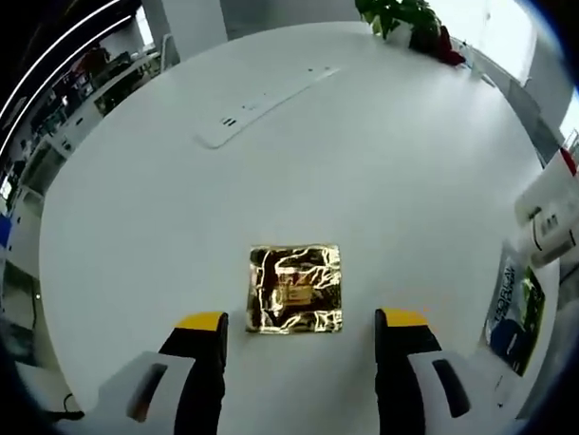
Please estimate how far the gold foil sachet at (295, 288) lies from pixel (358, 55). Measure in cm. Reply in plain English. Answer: That's roughly 53.1 centimeters.
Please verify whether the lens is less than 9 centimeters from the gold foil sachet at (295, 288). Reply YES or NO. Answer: NO
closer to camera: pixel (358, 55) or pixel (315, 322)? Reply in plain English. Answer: Pixel (315, 322) is nearer the lens.
